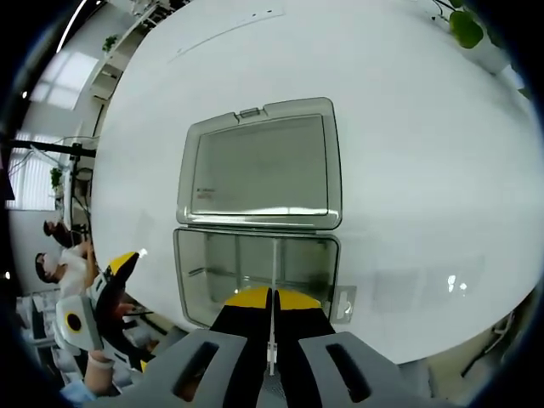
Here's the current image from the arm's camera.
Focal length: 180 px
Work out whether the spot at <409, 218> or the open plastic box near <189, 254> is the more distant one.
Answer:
The open plastic box near <189, 254> is deeper.
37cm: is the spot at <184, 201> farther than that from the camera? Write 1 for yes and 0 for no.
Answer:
0
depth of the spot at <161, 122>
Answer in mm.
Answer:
Maybe 259mm.
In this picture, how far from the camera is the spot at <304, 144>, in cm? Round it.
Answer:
The depth is 15cm.
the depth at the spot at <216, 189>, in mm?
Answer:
Looks like 178mm.
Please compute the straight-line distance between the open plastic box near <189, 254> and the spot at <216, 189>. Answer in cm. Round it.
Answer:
approx 8cm
